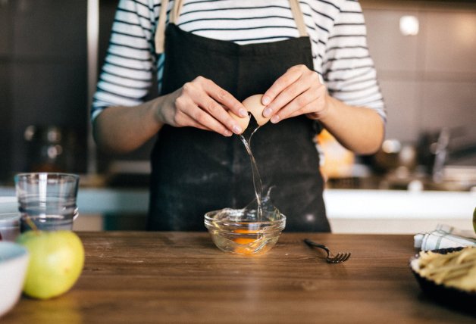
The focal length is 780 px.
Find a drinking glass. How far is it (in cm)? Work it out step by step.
Position in the image: (47, 200)
Edge pixels: (17, 195), (76, 206)
Size in the image = √((76 − 17)² + (206 − 195)²) = 60 px
Physical size ≈ 8.0 cm
Depth = focal length × physical size ÷ size in the image = 780 × 8.0 ÷ 60 = 104.0 cm
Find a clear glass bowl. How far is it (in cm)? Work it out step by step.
Position in the image: (244, 230)
Edge pixels: (206, 227), (281, 231)
Size in the image = √((281 − 206)² + (231 − 227)²) = 75 px
Physical size ≈ 10.8 cm
Depth = focal length × physical size ÷ size in the image = 780 × 10.8 ÷ 75 = 112.3 cm
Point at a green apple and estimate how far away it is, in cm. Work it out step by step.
Position in the image: (51, 262)
Edge pixels: (44, 298), (58, 231)
Size in the image = √((58 − 44)² + (298 − 231)²) = 68 px
Physical size ≈ 8.1 cm
Depth = focal length × physical size ÷ size in the image = 780 × 8.1 ÷ 68 = 92.9 cm
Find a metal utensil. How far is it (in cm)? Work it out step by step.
Position in the image: (329, 257)
Edge pixels: (304, 240), (346, 260)
Size in the image = √((346 − 304)² + (260 − 240)²) = 47 px
Physical size ≈ 6.6 cm
Depth = focal length × physical size ÷ size in the image = 780 × 6.6 ÷ 47 = 109.5 cm
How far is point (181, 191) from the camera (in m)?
1.43
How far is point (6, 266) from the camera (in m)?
0.85
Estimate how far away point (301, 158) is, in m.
1.45
